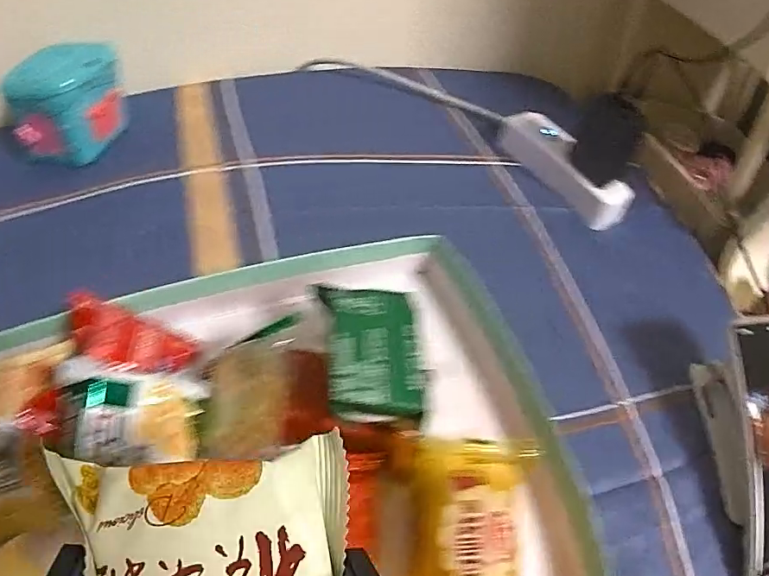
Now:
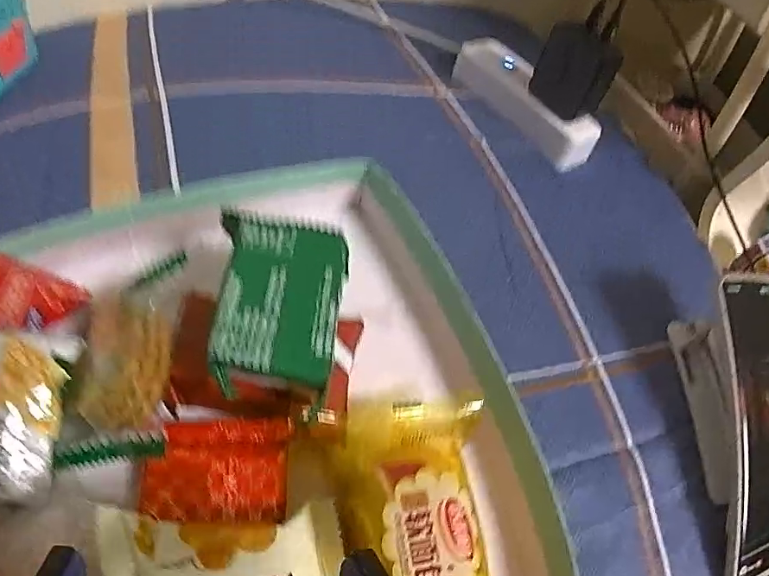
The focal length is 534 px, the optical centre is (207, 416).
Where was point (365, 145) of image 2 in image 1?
[428, 216]
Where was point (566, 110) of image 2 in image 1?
[599, 178]
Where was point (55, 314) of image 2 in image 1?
[181, 361]
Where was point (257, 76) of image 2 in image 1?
[331, 150]
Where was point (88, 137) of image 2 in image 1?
[182, 202]
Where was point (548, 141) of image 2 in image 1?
[585, 204]
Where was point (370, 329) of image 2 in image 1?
[438, 378]
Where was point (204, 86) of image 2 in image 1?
[285, 159]
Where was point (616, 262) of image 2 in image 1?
[644, 313]
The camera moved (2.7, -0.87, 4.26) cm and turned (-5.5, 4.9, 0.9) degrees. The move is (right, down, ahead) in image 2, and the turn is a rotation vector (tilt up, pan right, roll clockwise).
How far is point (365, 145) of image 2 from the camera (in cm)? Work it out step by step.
Same point in image 1: (428, 216)
Lens distortion: too large to triangulate
Estimated depth ≈ 27.7 cm
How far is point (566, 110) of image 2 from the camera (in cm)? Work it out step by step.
Same point in image 1: (599, 178)
Lens distortion: too large to triangulate
Estimated depth ≈ 24.8 cm
